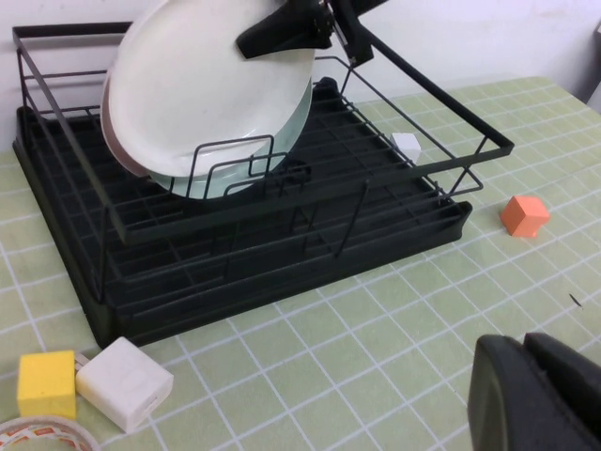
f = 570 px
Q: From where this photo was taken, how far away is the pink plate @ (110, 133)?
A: Approximately 20.2 inches.
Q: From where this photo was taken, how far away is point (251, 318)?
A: Approximately 20.8 inches.
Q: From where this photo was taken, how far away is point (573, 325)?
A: Approximately 24.1 inches.
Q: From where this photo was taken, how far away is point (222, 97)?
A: Approximately 21.4 inches.
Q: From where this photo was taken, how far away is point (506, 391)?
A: Approximately 3.5 inches.
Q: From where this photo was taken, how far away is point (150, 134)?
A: Approximately 20.6 inches.
